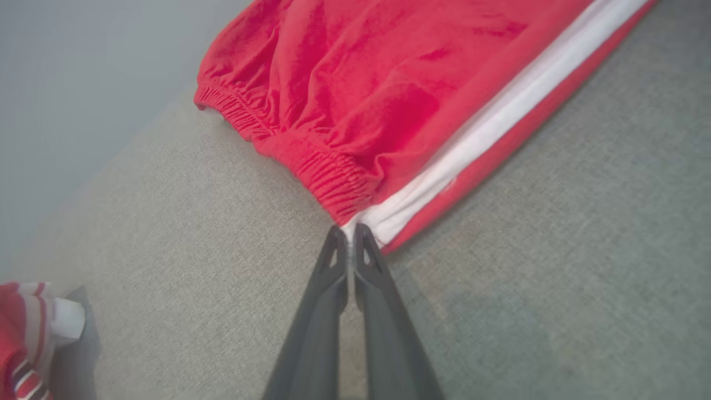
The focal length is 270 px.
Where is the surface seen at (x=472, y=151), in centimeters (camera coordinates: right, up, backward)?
(5.3, 2.7, -12.2)

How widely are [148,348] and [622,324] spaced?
23.8 centimetres

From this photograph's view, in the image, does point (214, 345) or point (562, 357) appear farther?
point (214, 345)

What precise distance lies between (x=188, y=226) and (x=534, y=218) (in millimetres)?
203

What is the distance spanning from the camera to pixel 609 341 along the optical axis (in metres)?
0.103

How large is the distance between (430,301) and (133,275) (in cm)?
19.5

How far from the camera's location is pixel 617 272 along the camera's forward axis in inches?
4.29

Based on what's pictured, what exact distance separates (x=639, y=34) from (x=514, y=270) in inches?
5.88

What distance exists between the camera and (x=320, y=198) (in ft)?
0.398

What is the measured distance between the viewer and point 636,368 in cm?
9.9

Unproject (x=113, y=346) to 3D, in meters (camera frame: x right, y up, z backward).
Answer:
(-0.152, -0.085, -0.166)

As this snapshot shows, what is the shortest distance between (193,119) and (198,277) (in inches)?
5.93

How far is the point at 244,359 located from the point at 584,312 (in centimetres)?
15.6

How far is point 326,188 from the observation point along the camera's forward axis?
121 millimetres

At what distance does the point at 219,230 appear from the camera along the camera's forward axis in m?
0.173

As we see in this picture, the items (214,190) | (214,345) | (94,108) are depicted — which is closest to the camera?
(214,345)

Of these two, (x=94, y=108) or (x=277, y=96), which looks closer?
(x=277, y=96)

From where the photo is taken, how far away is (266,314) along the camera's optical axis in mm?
142

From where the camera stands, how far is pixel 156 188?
0.702 feet

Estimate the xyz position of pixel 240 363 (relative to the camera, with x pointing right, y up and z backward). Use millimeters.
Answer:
(-58, -77, -138)

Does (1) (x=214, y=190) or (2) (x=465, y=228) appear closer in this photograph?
(2) (x=465, y=228)

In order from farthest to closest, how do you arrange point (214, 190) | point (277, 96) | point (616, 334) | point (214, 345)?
1. point (214, 190)
2. point (277, 96)
3. point (214, 345)
4. point (616, 334)

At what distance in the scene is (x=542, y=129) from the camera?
0.441ft
